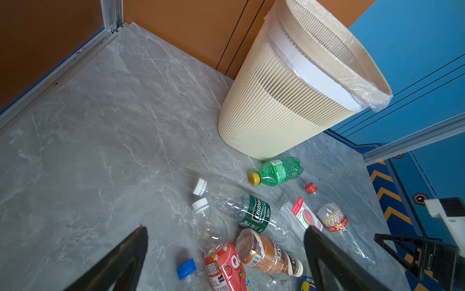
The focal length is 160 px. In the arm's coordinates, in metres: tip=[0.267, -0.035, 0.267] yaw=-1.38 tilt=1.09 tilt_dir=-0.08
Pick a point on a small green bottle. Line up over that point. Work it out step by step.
Small green bottle: at (278, 171)
Going straight down, the gripper lands at: (159, 248)
Gap right in the image ≈ 0.257 m
Gap up in the image ≈ 0.158 m
Image right, in the arm's axes = (cos(yaw), sin(yaw)) = (cos(-1.38), sin(-1.38)) = (0.190, -0.982)
Image up, in the arm's axes = (-sin(yaw), cos(yaw)) = (0.982, 0.190)
Move = gap right × image right + gap up × image up = 0.257 × (0.190, -0.982) + 0.158 × (0.982, 0.190) = (0.204, -0.222) m
Target = tip + move = (0.267, -0.035) + (0.204, -0.222) = (0.471, -0.257) m
Distance to move = √(0.204² + (-0.222)²) = 0.301 m
Lined up already (within 0.02 m)? 0.301 ≥ 0.02, so no
